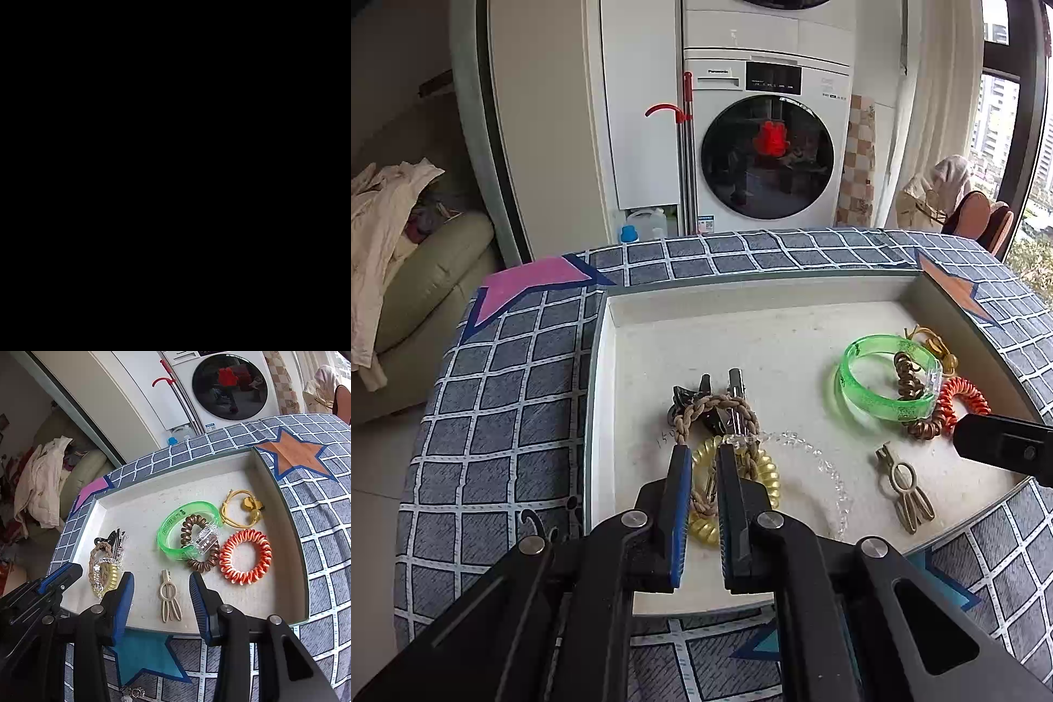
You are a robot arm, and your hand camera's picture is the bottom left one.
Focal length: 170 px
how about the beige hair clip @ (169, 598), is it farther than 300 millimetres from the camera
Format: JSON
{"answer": false}
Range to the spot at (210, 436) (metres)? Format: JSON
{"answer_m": 0.316}
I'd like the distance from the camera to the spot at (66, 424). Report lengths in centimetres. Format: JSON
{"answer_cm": 97.5}
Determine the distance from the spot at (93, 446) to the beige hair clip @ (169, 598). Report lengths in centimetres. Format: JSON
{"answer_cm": 121.3}
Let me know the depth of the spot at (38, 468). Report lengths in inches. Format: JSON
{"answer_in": 31.6}
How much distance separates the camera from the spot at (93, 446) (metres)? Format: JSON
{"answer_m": 1.015}
